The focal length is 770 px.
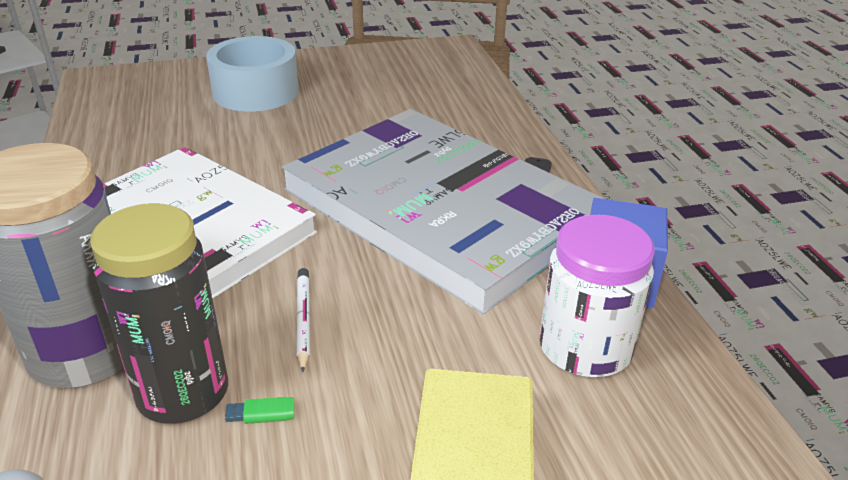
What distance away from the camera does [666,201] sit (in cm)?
228.2

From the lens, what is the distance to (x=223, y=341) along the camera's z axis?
0.557 metres

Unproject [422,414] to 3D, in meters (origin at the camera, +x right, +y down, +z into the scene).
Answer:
(-0.001, 0.106, 0.463)

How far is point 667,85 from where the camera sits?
293.3 cm

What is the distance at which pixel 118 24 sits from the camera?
3351mm

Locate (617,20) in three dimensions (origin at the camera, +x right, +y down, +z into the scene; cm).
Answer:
(88.0, -99.9, 348.1)

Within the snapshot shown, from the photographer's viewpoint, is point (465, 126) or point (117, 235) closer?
point (117, 235)

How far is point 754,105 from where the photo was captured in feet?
9.207

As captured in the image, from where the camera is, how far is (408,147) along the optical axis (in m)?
0.739

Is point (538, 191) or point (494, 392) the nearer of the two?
point (494, 392)

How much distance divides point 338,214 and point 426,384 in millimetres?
236

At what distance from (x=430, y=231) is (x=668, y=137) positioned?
2.166 meters

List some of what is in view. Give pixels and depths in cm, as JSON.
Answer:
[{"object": "pen", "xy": [303, 317], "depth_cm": 56.5}, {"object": "jar", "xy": [161, 310], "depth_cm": 43.4}]

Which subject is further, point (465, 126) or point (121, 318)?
point (465, 126)

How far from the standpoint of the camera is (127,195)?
0.674 meters

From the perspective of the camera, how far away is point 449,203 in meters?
0.662

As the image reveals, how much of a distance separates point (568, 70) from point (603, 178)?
2.650 ft

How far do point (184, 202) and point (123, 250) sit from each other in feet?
0.839
